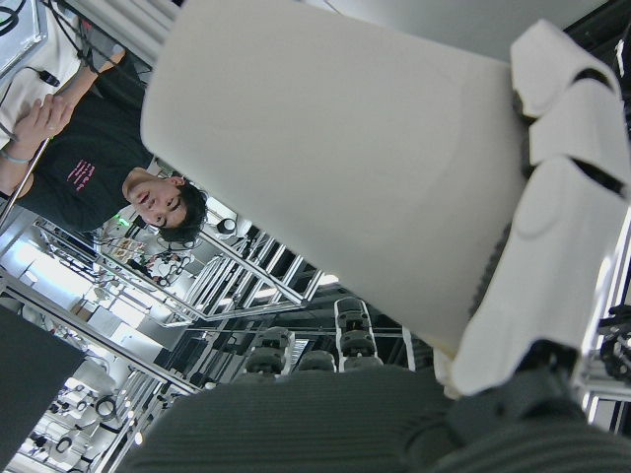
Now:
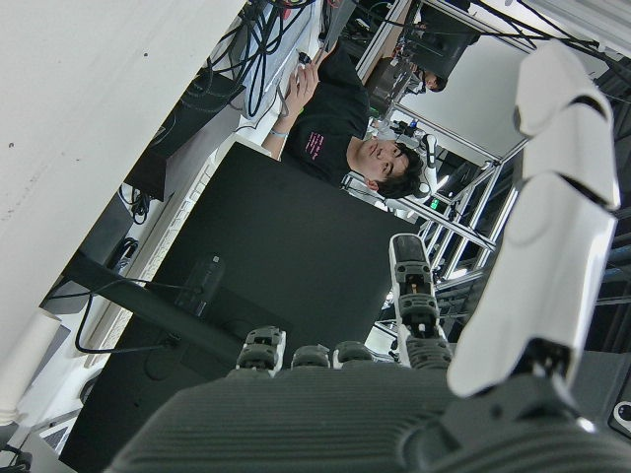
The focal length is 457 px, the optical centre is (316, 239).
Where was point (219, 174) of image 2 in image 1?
out of view
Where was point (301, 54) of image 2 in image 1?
[42, 73]
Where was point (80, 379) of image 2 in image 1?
out of view
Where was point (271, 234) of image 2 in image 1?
out of view
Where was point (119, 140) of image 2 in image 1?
out of view
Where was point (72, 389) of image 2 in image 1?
out of view
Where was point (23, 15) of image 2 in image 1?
out of view
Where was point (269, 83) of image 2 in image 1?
out of view
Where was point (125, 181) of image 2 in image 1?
out of view
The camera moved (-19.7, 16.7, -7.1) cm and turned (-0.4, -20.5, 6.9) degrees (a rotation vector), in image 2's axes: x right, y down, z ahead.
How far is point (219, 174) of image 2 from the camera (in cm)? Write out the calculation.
Same point in image 1: out of view, so can't triangulate
Depth by eye ~ 69.7 cm
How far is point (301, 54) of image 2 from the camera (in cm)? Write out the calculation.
Same point in image 1: (42, 73)
Lens distortion: small
With the camera's turn undone = (42, 73) rotated by (0.4, 20.5, -6.9) degrees = (216, 112)
Shift in x = 216 - 301 = -85 px
Pixels from centre = 216 - 316 = -100 px
Depth = (focal length * move right - pixels from centre * move ahead) / shift = (457 * (-19.7) - (-100) * (-7.1)) / (-85) = (-9002.9 - 710) / (-85) = -9712.9 / (-85) = 114.3 cm
